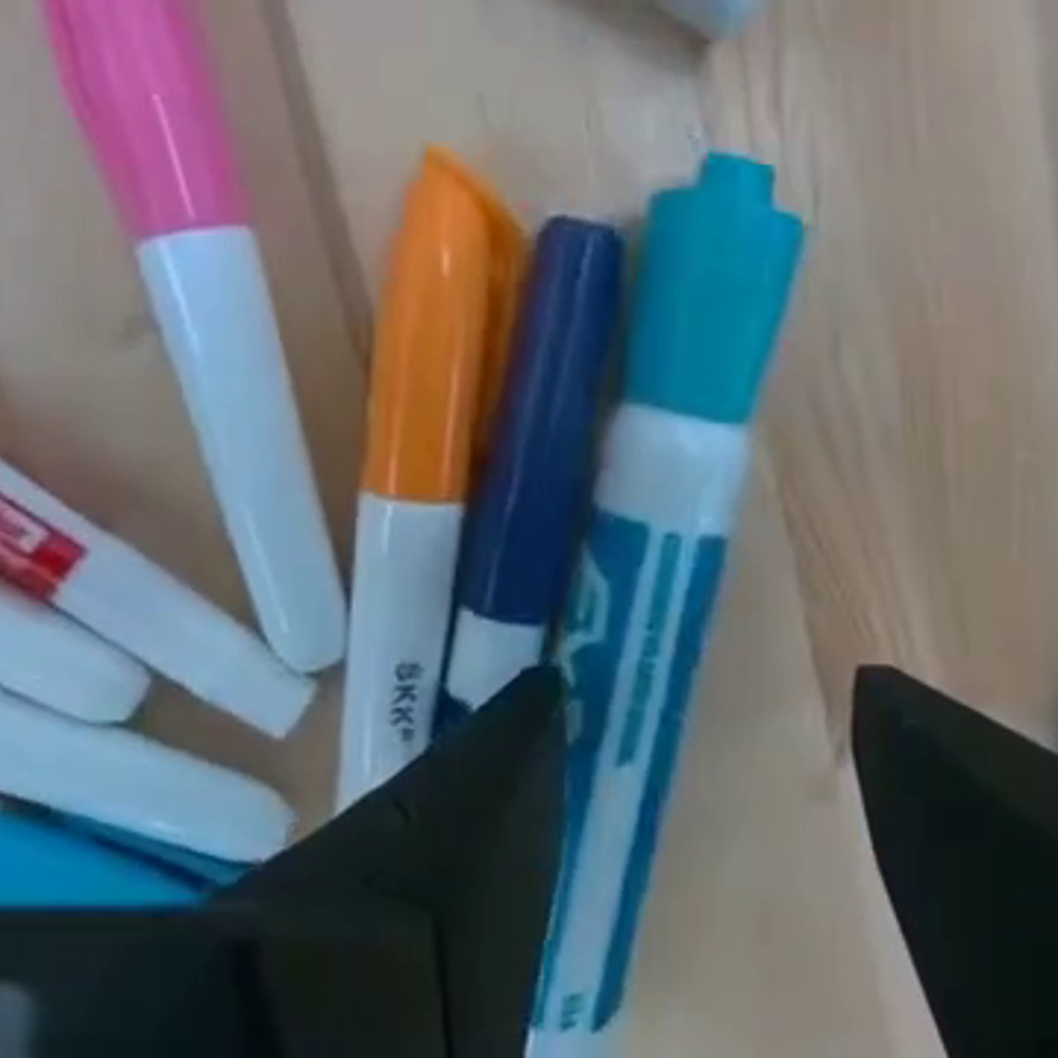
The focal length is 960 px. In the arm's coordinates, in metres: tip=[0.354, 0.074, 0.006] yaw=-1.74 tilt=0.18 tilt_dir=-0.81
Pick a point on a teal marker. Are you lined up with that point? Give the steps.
Teal marker: pixel (659, 589)
Where the gripper would land: (702, 685)
Gap right in the picture ≈ -0.005 m
Gap up in the picture ≈ 0.012 m
Picture right, in the arm's axes = (cos(yaw), sin(yaw)) = (cos(-1.74), sin(-1.74)) = (-0.168, -0.986)
Picture up, in the arm's axes = (-sin(yaw), cos(yaw)) = (0.986, -0.168)
Move = gap right × picture right + gap up × picture up = -0.005 × (-0.168, -0.986) + 0.012 × (0.986, -0.168) = (0.013, 0.003) m
New position = tip + move = (0.354, 0.074) + (0.013, 0.003) = (0.367, 0.077) m
Distance to move = √(0.013² + 0.003²) = 0.013 m
Lined up (within 0.02 m)? 0.013 < 0.02, so yes
